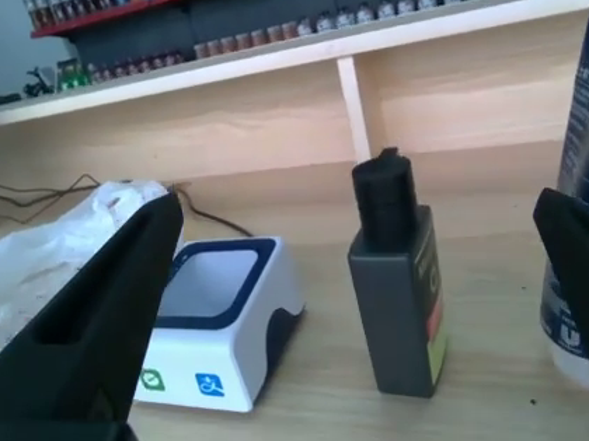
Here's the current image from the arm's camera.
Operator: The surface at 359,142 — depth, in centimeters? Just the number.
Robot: 55.1
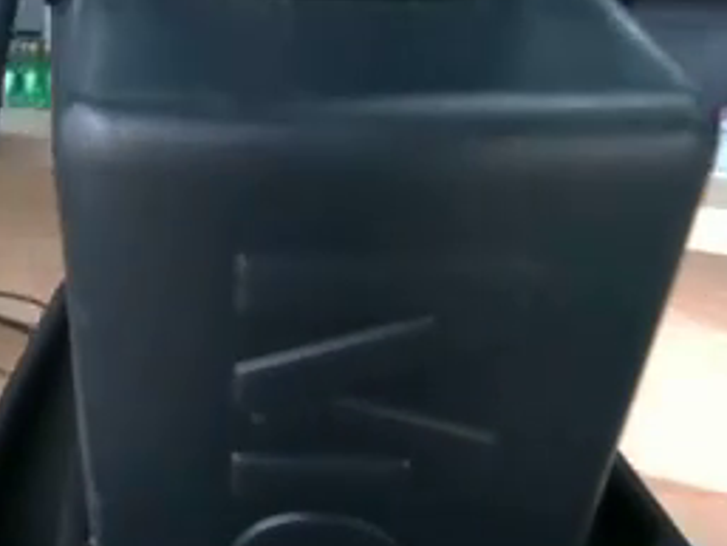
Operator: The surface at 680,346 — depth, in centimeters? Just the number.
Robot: 50.5
